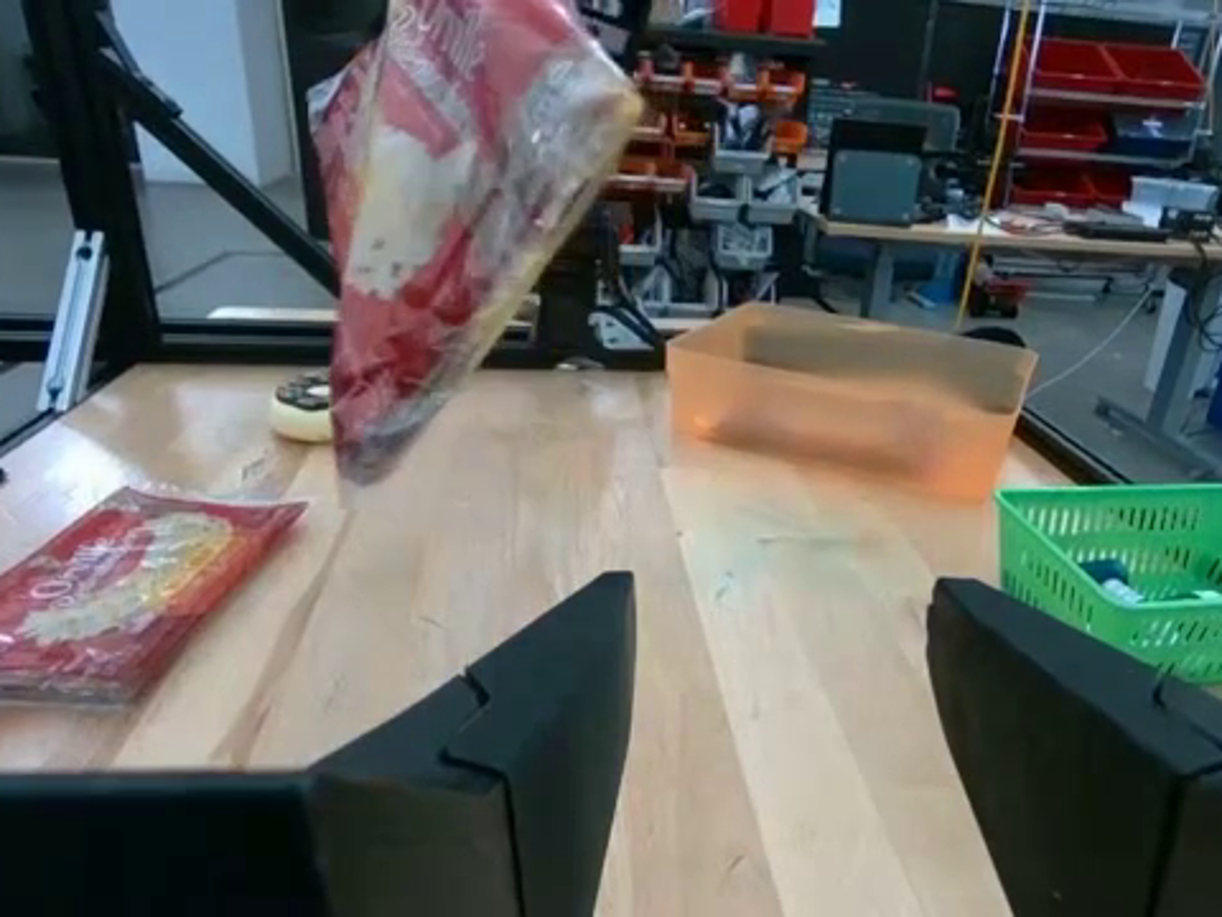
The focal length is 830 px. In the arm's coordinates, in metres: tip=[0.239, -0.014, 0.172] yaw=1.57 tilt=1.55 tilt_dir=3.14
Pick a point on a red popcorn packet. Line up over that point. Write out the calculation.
Red popcorn packet: at (70, 632)
Spot straight below the gripper: below the image
Error right in the image ≈ -0.275 m
Error up in the image ≈ 0.202 m
Image right, in the arm's axes = (cos(yaw), sin(yaw)) = (cos(1.57), sin(1.57)) = (0.001, 1.000)
Image up, in the arm's axes = (-sin(yaw), cos(yaw)) = (-1.000, 0.001)
Move = error right · image right + error up · image up = -0.275 · (0.001, 1.000) + 0.202 · (-1.000, 0.001) = (-0.202, -0.275) m
New position = tip + move = (0.239, -0.014) + (-0.202, -0.275) = (0.037, -0.289) m
Distance to move = √((-0.202)² + (-0.275)²) = 0.341 m
Lined up before the move (within 0.02 m)? 0.341 ≥ 0.02, so no
